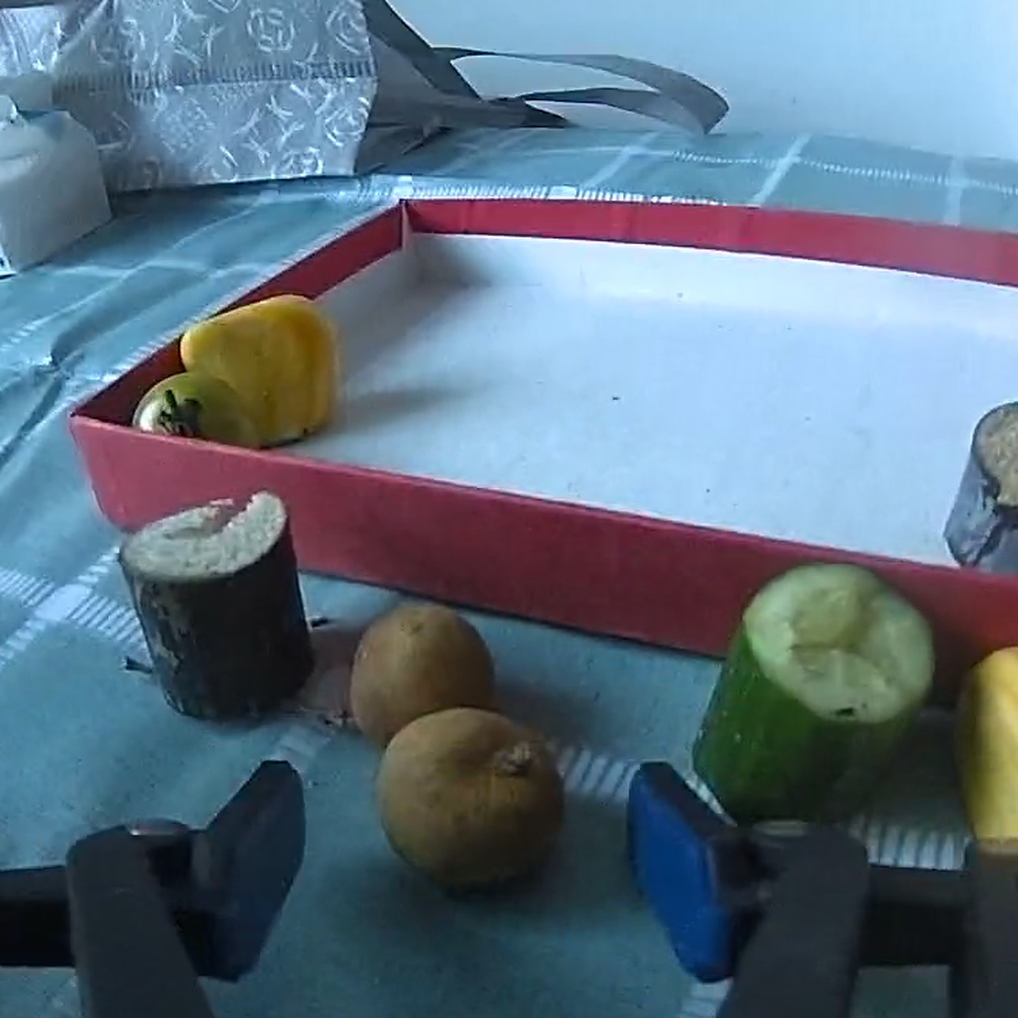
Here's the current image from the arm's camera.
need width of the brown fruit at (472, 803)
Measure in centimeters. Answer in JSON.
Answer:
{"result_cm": 3.0}
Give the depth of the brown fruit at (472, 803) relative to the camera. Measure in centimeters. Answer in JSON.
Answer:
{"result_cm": 15.1}
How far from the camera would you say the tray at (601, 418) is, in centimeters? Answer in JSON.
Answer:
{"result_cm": 28.0}
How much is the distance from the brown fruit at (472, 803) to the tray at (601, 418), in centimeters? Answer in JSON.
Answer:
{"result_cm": 15.3}
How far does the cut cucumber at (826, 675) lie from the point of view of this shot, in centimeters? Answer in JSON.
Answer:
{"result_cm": 14.7}
